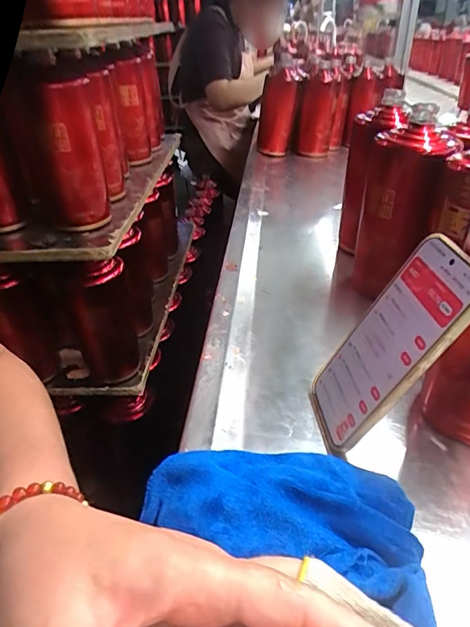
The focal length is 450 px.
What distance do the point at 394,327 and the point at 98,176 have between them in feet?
1.24

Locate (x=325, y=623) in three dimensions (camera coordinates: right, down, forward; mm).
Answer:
(31, 105, 154)

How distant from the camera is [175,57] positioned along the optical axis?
4.630 ft

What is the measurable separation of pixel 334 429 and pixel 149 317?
449 mm

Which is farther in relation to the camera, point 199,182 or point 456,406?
point 199,182

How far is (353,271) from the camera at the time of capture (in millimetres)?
551

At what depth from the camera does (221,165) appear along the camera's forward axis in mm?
1486

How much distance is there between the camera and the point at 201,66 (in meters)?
1.30

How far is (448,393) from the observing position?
0.33 metres

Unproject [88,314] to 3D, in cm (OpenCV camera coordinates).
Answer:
(-18.6, 0.1, 57.2)

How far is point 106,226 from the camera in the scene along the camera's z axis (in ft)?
1.81

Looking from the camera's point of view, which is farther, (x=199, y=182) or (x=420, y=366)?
(x=199, y=182)

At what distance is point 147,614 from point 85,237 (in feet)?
1.48

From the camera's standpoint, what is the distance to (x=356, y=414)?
325mm

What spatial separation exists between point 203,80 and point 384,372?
4.047 feet

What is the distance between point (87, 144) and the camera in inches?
19.49

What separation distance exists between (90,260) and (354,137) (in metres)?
0.37

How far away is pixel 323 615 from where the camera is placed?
0.15 meters

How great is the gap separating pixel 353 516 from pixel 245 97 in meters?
1.13

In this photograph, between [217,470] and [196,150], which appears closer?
[217,470]

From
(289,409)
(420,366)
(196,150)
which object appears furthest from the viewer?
(196,150)

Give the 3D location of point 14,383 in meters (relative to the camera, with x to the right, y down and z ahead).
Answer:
(-0.158, 0.051, 0.323)

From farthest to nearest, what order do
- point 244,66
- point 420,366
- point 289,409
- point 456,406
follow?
point 244,66 → point 289,409 → point 456,406 → point 420,366
